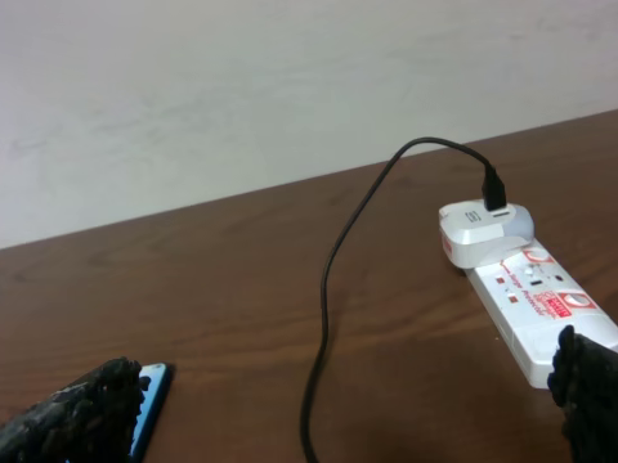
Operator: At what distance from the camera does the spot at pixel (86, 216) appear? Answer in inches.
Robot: approx. 25.5 in
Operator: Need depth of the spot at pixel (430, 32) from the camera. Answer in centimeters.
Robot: approx. 52.2 cm
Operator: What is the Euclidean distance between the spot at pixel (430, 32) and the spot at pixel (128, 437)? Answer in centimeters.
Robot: approx. 55.8 cm
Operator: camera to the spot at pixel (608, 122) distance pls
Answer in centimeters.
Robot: approx. 53.7 cm
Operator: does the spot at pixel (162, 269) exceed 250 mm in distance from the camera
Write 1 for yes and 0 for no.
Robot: 1
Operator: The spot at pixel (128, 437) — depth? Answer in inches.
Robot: approx. 3.6 in
